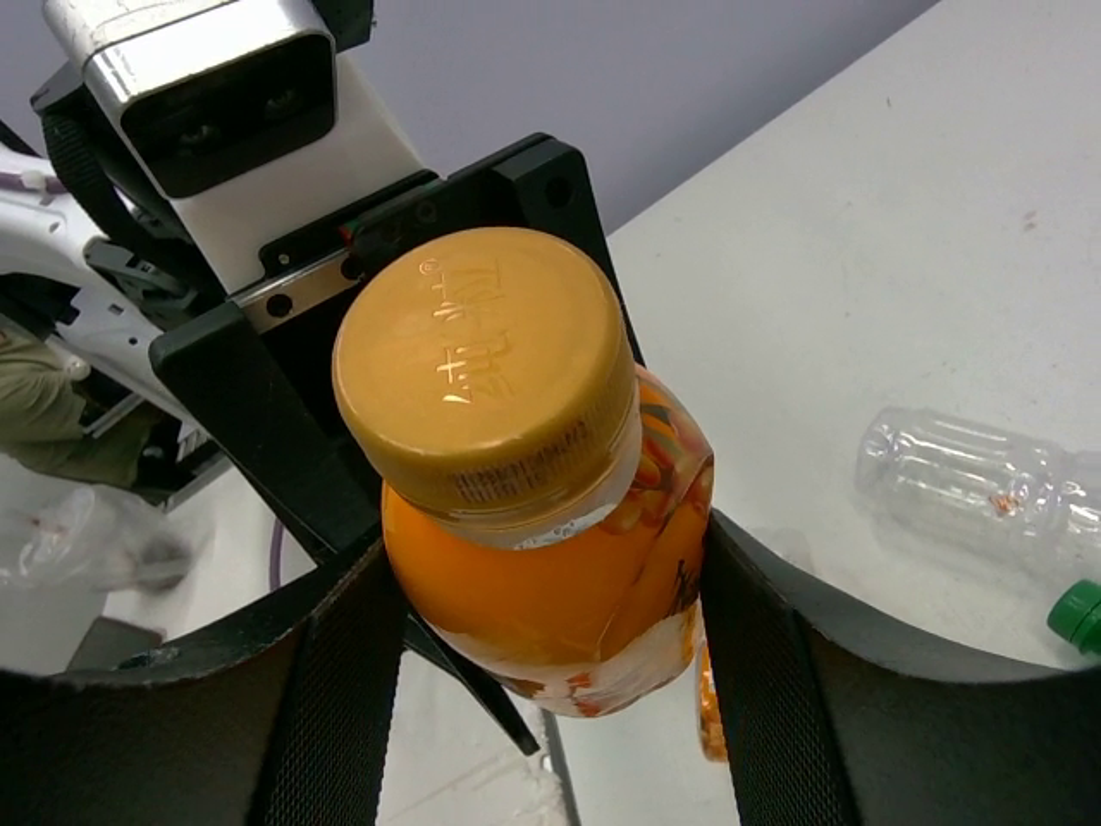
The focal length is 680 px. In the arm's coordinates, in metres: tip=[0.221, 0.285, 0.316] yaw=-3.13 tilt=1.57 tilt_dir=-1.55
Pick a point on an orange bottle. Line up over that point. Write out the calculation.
Orange bottle: at (544, 472)
Where the gripper would land: (869, 774)
Offset right in the picture ~ 0.029 m (measured parallel to the ground, though from here the point appears left of the landing spot)
Offset up in the picture ~ -0.031 m (measured parallel to the ground, though from here the point appears above the landing spot)
Picture right, in the arm's axes = (cos(yaw), sin(yaw)) = (cos(-3.13), sin(-3.13)) = (-1.000, -0.012)
Picture up, in the arm's axes = (-sin(yaw), cos(yaw)) = (0.012, -1.000)
Move = offset right * picture right + offset up * picture up = 0.029 * (-1.000, -0.012) + (-0.031) * (0.012, -1.000) = (-0.029, 0.031) m
Goal = tip + move = (0.221, 0.285) + (-0.029, 0.031) = (0.192, 0.316) m
Length of the move = sqrt((-0.029)**2 + 0.031**2) = 0.042 m
Lined up already (within 0.02 m)? 0.042 >= 0.02, so no
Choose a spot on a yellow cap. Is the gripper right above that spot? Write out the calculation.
Yellow cap: at (484, 365)
Where the gripper would land: (869, 774)
Offset right in the picture ~ 0.026 m (measured parallel to the ground, though from here the point appears left of the landing spot)
Offset up in the picture ~ -0.020 m (measured parallel to the ground, though from here the point appears above the landing spot)
Picture right, in the arm's axes = (cos(yaw), sin(yaw)) = (cos(-3.13), sin(-3.13)) = (-1.000, -0.012)
Picture up, in the arm's axes = (-sin(yaw), cos(yaw)) = (0.012, -1.000)
Move = offset right * picture right + offset up * picture up = 0.026 * (-1.000, -0.012) + (-0.020) * (0.012, -1.000) = (-0.026, 0.020) m
Goal = tip + move = (0.221, 0.285) + (-0.026, 0.020) = (0.195, 0.305) m
Length of the move = sqrt((-0.026)**2 + 0.020**2) = 0.033 m
Lined up (within 0.02 m)? 0.033 >= 0.02, so no
